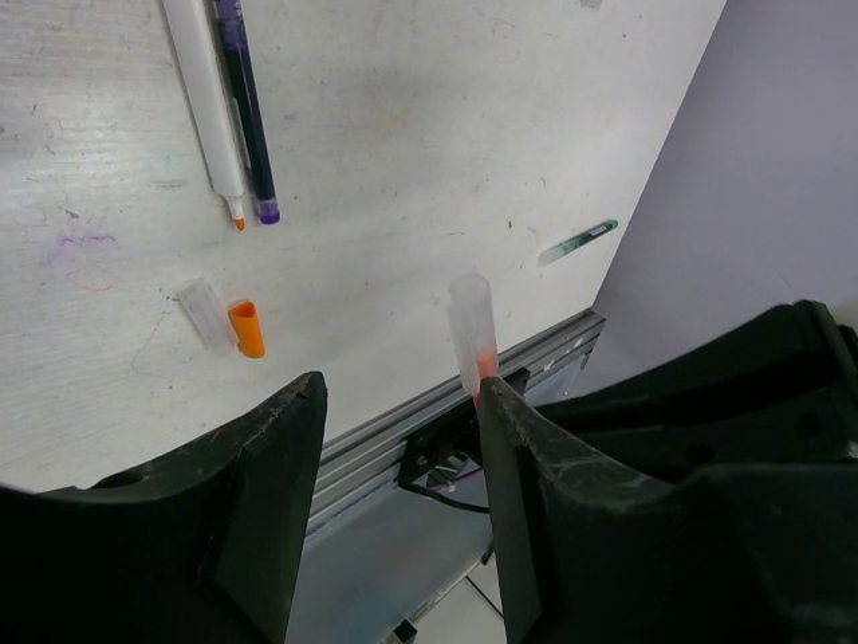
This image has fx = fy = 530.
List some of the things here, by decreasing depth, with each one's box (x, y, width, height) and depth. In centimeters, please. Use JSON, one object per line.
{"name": "orange marker cap", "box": [229, 301, 36, 57], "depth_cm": 26.3}
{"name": "translucent plastic cap", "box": [177, 279, 60, 75], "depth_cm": 25.4}
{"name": "purple marker", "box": [213, 0, 67, 224], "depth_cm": 19.4}
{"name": "white marker", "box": [162, 0, 85, 231], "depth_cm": 17.8}

